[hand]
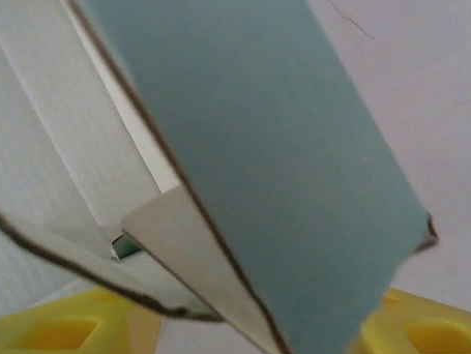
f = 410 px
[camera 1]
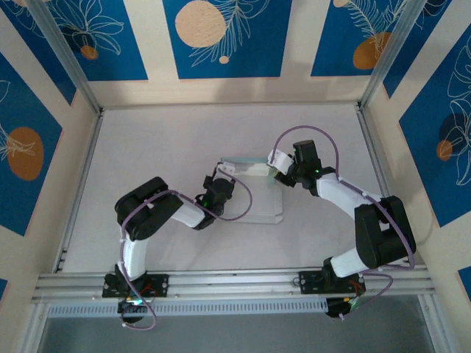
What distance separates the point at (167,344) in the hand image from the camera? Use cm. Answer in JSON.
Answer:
{"value_cm": 16.6}
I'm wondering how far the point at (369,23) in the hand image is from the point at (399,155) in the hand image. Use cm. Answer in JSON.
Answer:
{"value_cm": 7.8}
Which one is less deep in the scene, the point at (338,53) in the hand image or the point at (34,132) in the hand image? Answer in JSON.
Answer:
{"value": "point at (34,132) in the hand image"}
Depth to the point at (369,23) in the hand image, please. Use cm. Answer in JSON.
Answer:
{"value_cm": 22.6}
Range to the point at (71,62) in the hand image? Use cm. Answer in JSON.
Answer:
{"value_cm": 16.3}
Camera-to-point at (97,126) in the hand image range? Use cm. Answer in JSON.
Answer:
{"value_cm": 16.4}
